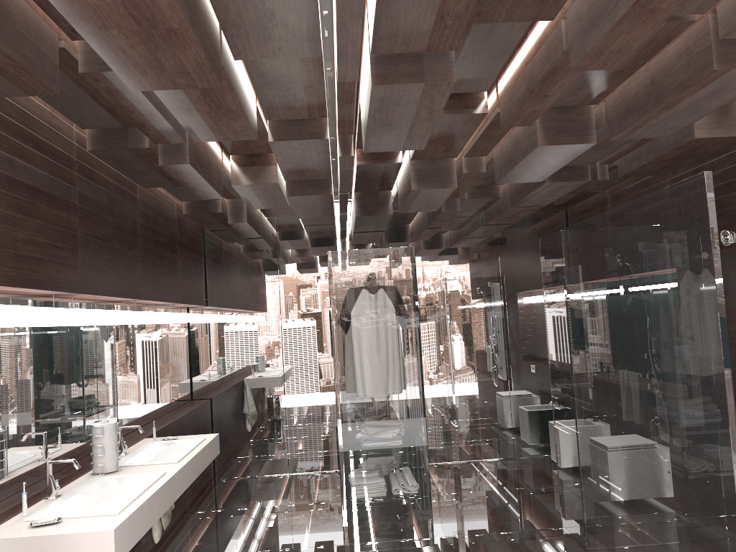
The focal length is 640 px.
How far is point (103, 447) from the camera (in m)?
3.204
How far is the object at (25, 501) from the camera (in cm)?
254.8
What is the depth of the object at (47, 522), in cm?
241.2
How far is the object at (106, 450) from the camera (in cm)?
327.1
